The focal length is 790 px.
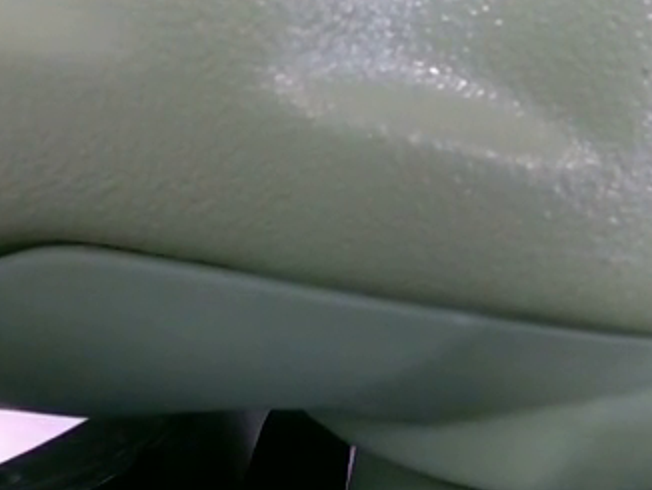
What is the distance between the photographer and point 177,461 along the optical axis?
93mm

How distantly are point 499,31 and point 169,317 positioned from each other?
0.03 metres

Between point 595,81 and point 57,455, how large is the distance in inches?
2.86

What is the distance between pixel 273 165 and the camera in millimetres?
55

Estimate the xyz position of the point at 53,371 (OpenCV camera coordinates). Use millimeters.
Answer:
(-21, 10, 65)

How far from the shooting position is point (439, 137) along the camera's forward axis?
54mm

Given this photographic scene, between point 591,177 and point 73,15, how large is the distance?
0.119 feet

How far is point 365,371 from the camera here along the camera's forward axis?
62mm

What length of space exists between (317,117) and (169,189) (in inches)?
0.45

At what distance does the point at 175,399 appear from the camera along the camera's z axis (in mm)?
66

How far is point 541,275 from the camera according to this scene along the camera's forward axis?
0.186ft

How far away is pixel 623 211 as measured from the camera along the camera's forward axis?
55 mm

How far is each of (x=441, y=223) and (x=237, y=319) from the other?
17 millimetres

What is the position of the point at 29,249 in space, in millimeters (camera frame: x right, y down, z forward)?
(-21, 0, 59)

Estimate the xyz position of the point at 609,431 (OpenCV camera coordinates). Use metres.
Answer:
(0.024, 0.016, 0.065)

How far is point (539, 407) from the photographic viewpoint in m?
0.06

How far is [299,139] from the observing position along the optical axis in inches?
2.13
